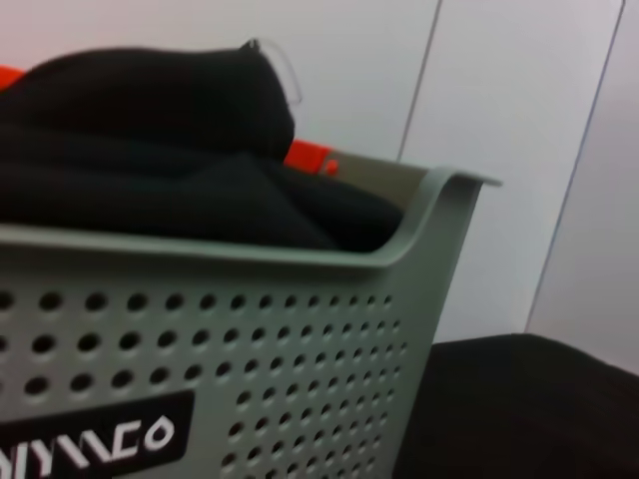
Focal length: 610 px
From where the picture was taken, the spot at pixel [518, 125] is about seventy centimetres away.
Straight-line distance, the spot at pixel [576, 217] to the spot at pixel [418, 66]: thirty-nine centimetres.
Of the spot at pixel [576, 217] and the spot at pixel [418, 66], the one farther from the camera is the spot at pixel [576, 217].
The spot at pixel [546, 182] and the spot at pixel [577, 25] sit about nineteen centimetres from each other.
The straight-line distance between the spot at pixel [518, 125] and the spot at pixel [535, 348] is thirty centimetres.
